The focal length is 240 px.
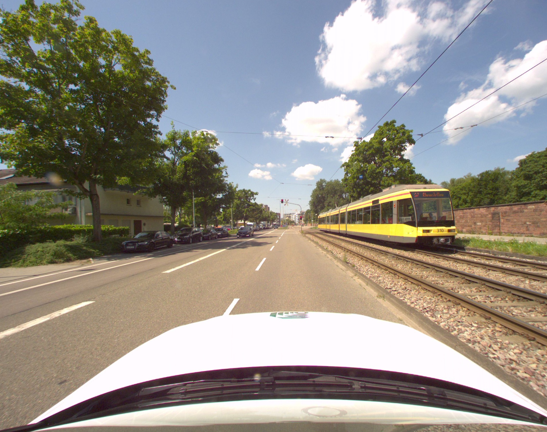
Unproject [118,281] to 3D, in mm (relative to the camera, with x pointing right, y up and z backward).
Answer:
(-4357, -1848, -6864)

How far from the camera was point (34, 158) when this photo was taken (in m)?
13.8

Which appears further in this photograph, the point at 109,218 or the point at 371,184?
the point at 371,184

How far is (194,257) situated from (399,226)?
35.0 feet

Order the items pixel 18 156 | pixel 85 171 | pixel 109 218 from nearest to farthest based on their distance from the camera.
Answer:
pixel 18 156, pixel 85 171, pixel 109 218

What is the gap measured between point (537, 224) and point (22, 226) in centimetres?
3099

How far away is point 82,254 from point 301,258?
12671 millimetres

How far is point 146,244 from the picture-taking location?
16.8 metres

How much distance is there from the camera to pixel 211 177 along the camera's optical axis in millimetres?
28286

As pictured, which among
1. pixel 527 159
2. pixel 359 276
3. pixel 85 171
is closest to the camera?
pixel 359 276

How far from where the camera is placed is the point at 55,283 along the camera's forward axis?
7374 mm

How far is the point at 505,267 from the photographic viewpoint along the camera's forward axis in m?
6.36

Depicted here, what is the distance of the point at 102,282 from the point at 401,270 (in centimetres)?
902

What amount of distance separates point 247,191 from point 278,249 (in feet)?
175

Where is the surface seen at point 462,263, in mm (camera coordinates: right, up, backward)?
(6787, -1664, -8050)

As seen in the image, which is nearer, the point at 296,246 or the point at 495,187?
the point at 296,246

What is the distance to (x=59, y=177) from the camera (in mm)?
15852

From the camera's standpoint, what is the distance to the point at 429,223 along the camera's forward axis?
407 inches

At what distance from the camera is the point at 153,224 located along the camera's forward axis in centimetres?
3477

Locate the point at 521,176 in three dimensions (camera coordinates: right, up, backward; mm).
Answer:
(57422, 8938, -51672)

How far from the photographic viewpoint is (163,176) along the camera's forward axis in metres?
25.4

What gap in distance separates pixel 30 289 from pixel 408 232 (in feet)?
46.0

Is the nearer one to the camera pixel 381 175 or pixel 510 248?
pixel 510 248
